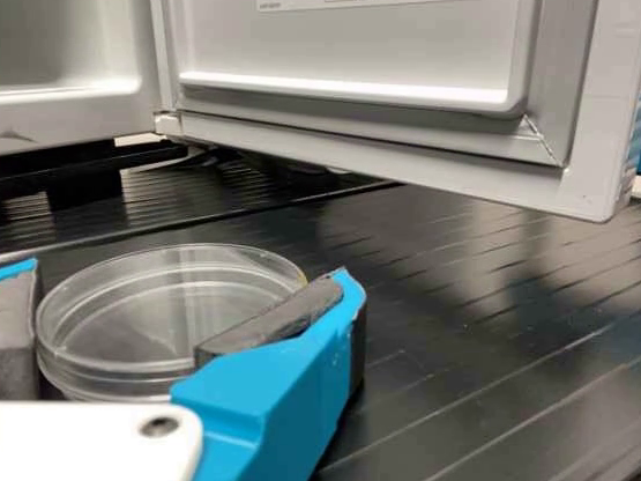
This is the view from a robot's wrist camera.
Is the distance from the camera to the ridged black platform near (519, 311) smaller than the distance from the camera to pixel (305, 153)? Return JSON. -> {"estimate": true}
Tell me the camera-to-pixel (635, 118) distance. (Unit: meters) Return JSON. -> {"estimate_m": 0.181}
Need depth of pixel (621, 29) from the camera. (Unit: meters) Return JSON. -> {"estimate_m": 0.173}
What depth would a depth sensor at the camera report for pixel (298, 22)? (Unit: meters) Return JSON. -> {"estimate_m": 0.281}
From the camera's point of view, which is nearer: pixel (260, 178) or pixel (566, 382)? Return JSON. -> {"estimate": "pixel (566, 382)"}
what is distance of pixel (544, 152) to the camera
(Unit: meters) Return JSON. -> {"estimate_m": 0.201}
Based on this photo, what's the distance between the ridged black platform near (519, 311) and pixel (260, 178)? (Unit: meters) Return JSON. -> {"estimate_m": 0.257}
